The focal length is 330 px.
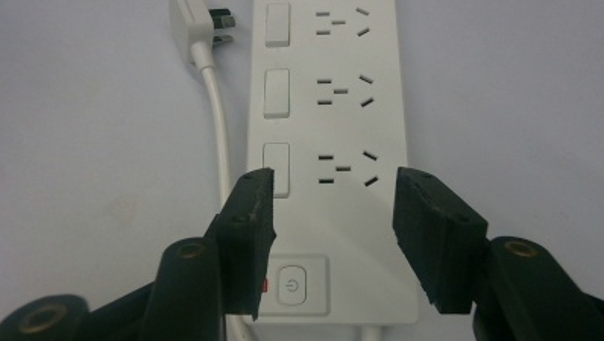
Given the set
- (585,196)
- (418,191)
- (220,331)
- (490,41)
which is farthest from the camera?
(490,41)

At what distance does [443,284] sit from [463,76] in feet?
0.56

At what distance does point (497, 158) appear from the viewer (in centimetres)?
19.3

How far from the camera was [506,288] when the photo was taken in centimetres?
5.9

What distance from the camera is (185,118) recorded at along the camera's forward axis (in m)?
0.21

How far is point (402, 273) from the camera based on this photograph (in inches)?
6.27

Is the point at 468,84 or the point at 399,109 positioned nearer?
the point at 399,109

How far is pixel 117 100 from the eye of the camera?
0.22m

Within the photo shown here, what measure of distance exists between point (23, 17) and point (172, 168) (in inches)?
6.60

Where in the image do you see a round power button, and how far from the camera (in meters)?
[296, 282], 0.160 meters

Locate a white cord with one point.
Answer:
(217,112)

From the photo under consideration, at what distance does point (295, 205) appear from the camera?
0.561 feet

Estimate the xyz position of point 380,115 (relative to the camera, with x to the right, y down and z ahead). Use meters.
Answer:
(0.042, -0.030, 0.179)

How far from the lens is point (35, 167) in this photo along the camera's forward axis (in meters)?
0.21

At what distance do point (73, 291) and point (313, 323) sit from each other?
0.14 metres

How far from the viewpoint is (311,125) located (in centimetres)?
18.1

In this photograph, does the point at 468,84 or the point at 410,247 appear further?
the point at 468,84

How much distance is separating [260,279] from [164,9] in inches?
8.93

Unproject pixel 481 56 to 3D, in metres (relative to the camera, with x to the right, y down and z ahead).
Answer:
(0.114, -0.072, 0.208)
